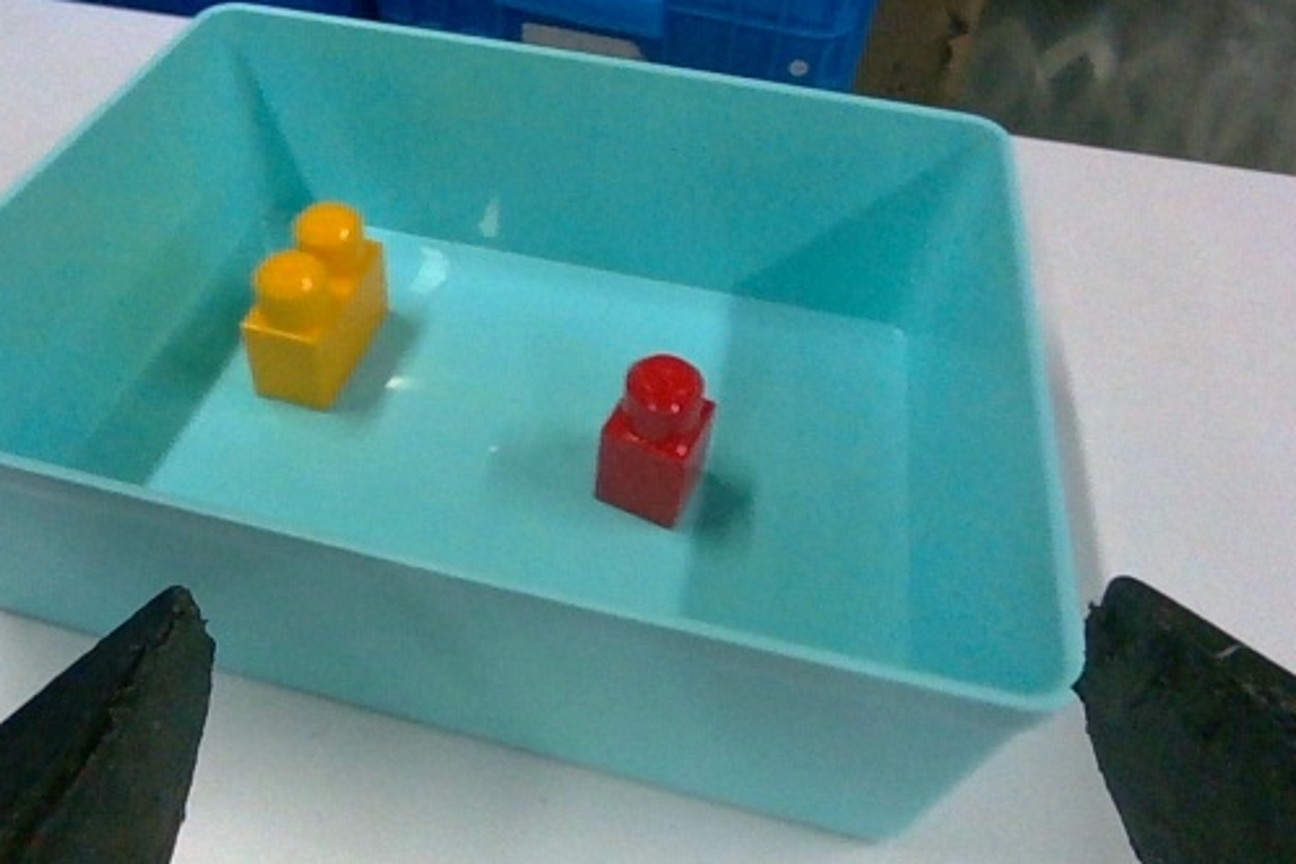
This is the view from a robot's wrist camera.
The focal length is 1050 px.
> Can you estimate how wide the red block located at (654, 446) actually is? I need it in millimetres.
approximately 34 mm
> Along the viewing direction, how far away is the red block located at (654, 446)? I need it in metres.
approximately 0.341 m
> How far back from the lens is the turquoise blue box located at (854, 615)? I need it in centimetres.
approximately 34.0 cm
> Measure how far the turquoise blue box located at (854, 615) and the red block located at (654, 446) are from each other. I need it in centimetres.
approximately 8.5 cm
